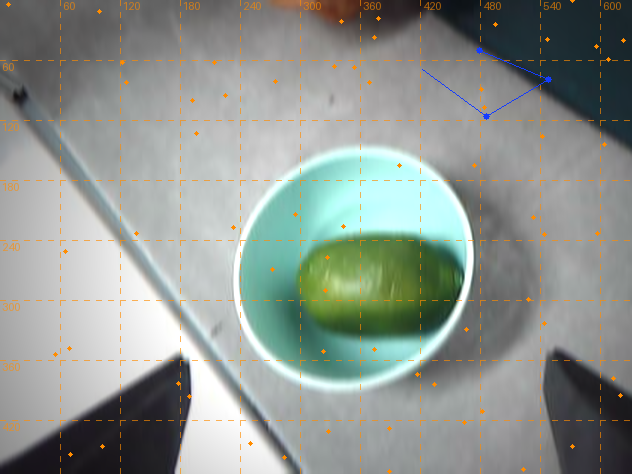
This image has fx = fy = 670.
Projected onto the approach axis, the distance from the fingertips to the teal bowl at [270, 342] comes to 17.2 cm.
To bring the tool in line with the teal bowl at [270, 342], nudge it left.
